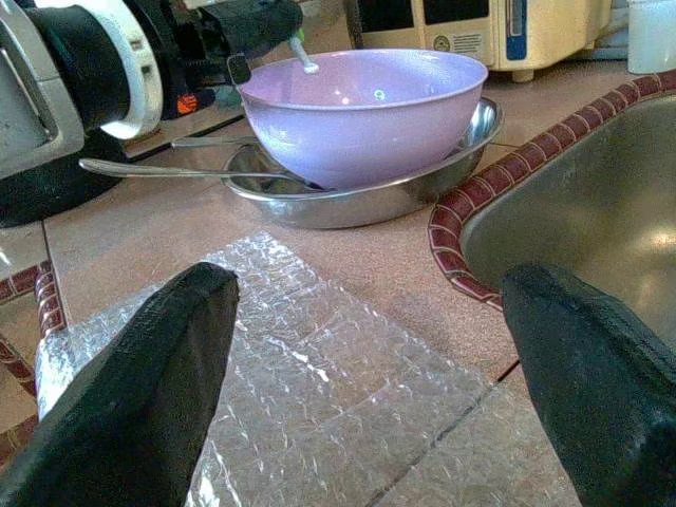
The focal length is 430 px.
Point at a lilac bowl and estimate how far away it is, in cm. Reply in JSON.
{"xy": [381, 113], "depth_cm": 19.6}
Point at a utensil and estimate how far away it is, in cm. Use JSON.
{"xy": [287, 203], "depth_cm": 23.3}
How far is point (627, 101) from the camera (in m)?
0.33
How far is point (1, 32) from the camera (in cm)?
14.2
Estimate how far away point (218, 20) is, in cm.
20.0
